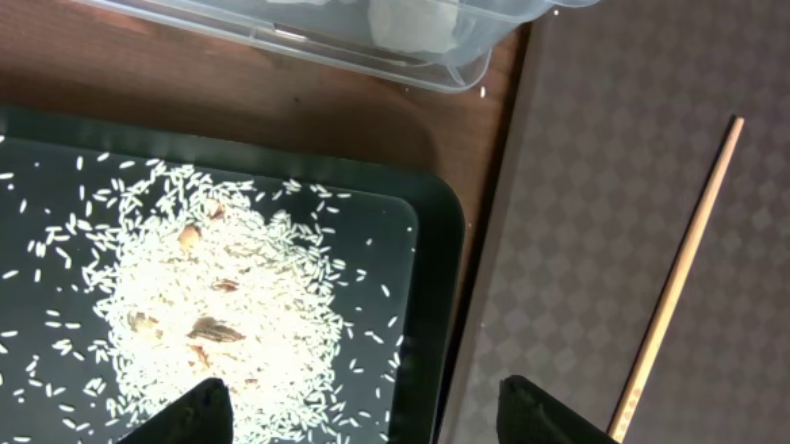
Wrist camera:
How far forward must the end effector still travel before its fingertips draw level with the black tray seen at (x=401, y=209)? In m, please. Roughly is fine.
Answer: 0.15 meters along the approach axis.
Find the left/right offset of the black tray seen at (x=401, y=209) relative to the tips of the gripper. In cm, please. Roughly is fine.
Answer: 2 centimeters right, approximately.
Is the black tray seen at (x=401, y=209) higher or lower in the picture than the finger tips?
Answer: In the picture, the black tray seen at (x=401, y=209) appears higher than the finger tips.
